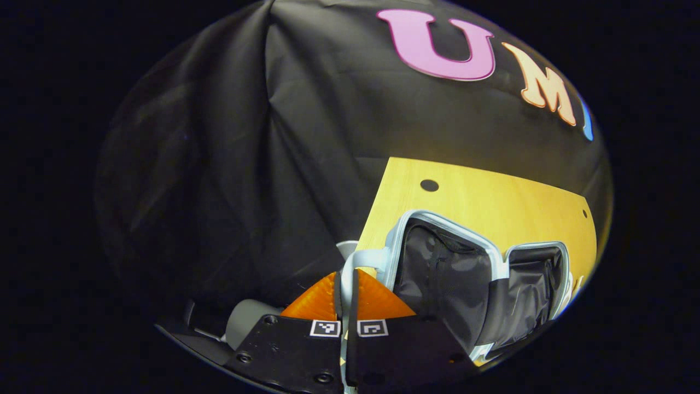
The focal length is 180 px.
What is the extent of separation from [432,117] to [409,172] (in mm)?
222

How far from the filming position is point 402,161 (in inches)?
23.74

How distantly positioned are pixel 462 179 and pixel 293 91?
65.1cm

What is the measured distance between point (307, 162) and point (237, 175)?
0.272m

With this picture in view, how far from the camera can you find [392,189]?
49.7 cm

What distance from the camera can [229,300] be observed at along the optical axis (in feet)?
1.564

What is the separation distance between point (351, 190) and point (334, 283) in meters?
0.665

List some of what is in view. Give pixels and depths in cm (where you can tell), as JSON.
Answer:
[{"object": "lid", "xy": [437, 273]}, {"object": "table", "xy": [480, 191], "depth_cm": 43.5}, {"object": "pale strap", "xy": [365, 259], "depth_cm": 16.2}]

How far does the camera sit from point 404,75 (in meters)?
0.362

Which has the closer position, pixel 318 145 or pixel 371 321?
pixel 371 321

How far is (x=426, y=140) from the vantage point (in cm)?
52.2

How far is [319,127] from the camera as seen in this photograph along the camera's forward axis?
565mm

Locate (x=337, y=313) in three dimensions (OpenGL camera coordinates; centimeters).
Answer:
(-0.6, -7.2, -7.9)

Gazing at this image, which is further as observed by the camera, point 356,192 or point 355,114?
point 356,192

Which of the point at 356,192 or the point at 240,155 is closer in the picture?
the point at 240,155

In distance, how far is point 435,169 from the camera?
546 mm

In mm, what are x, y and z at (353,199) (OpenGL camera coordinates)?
(24, 3, -805)

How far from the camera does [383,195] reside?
1.583 feet
